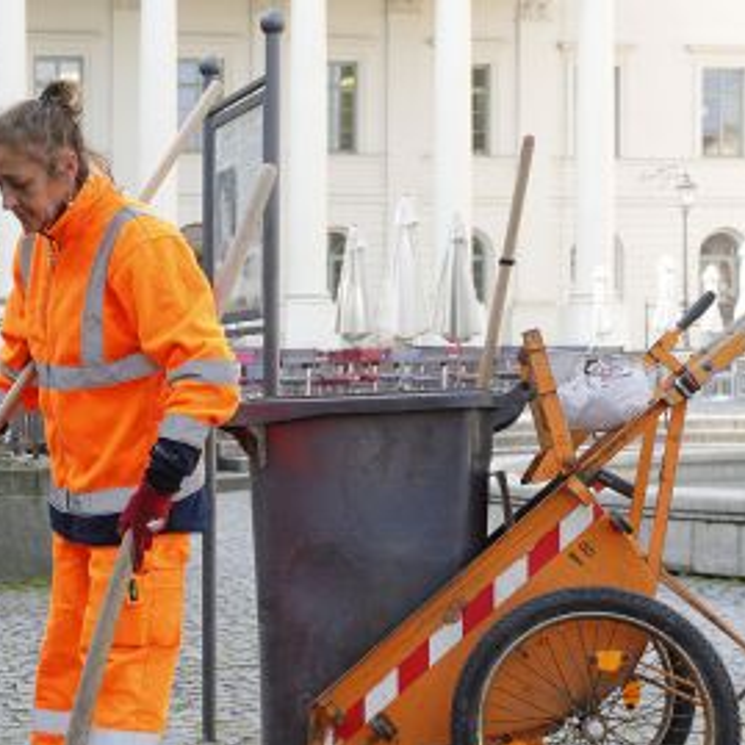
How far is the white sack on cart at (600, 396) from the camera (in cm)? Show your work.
Edges: (557, 391), (655, 391)
Physical size ~ 25.0 cm
Size in pixels = 655 - 557 = 98 px
Focal length ~ 2220 px
Distance from the camera = focal length * physical size / size in pixels = 2220 * 25.0 / 98 = 566.3 cm
